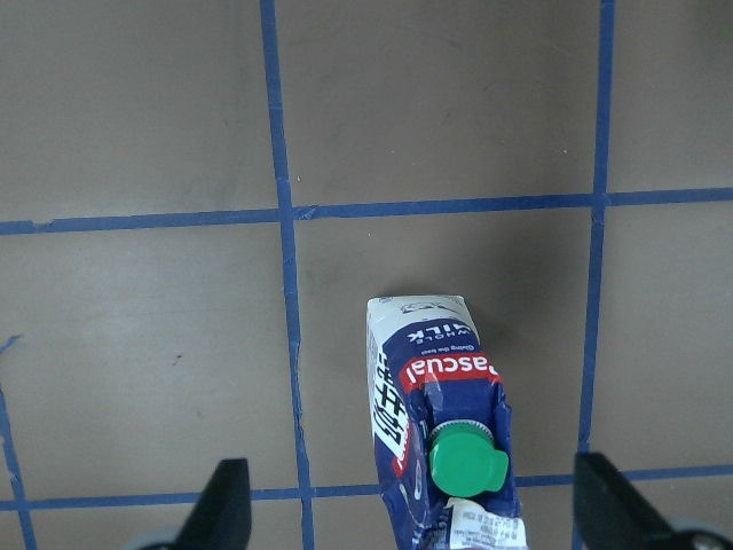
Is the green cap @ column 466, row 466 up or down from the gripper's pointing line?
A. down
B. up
A. down
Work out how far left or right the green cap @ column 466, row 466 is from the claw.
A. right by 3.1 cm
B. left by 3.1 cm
A. right by 3.1 cm
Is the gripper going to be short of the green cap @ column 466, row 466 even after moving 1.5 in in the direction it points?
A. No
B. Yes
B. Yes
